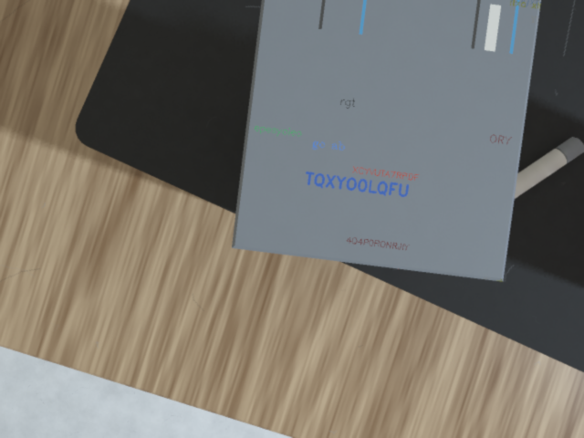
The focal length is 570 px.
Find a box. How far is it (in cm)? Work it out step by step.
Position in the image: (387, 132)
Edges: (249, 107), (521, 140)
Apparent size = sqrt((521 - 249)**2 + (140 - 107)**2) = 274 px
Actual size ~ 6.9 cm
Distance from the camera = focal length * actual size / apparent size = 570 * 6.9 / 274 = 14.4 cm
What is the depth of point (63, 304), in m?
0.344
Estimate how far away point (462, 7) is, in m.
0.142
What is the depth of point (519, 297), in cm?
34.5
